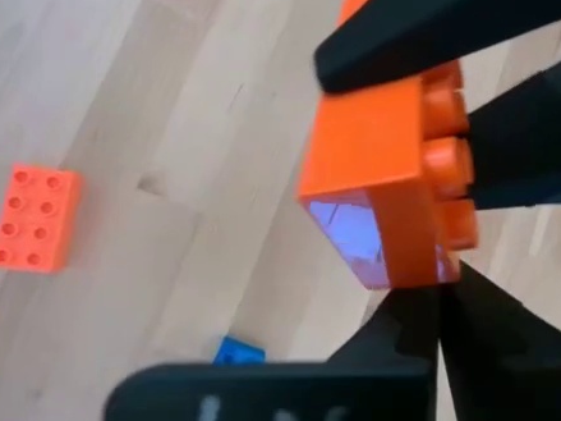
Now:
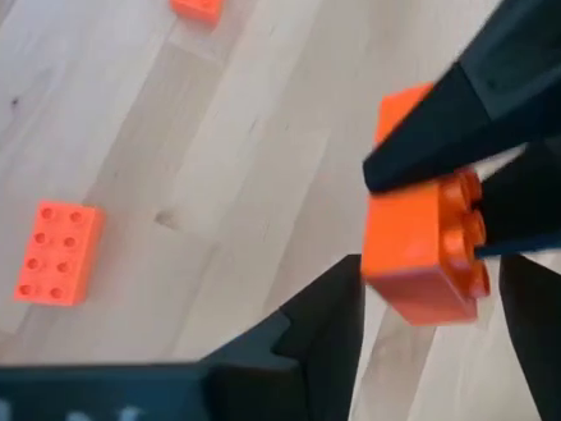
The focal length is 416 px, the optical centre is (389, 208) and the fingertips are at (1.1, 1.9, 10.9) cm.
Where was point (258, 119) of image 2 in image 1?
[244, 83]
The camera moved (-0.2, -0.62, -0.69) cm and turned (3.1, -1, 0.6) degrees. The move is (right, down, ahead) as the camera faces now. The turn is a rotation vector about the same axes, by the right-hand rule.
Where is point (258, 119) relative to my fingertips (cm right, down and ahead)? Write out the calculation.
In image 1: (244, 83)
Lens distortion: small
Without the rotation = (244, 83) rotated by (-3.1, 1, -0.6) degrees = (253, 109)
Parallax in y = 109 - 119 = -10 px
Pixels from centre = 109 - 208 = -99 px
Depth = (focal length * move down - pixels from centre * move ahead) / parallax = (416 * (-0.62) - (-99) * (-0.69)) / (-10) = (-257.92 - 68.31) / (-10) = -326.23 / (-10) = 32.6 cm
Right of the camera = (x - centre x) * depth / focal length = (258 - 389) * 32.6 / 416 = -10.3 cm
Down from the camera = (y - centre y) * depth / focal length = (119 - 208) * 32.6 / 416 = -7.0 cm
Offset = (right, down, depth) - fingertips = (-10.3, -7.0, 32.6) - (1.1, 1.9, 10.9) = (-11.4, -8.9, 21.7) cm
Would the fingertips close on that exact spot? no
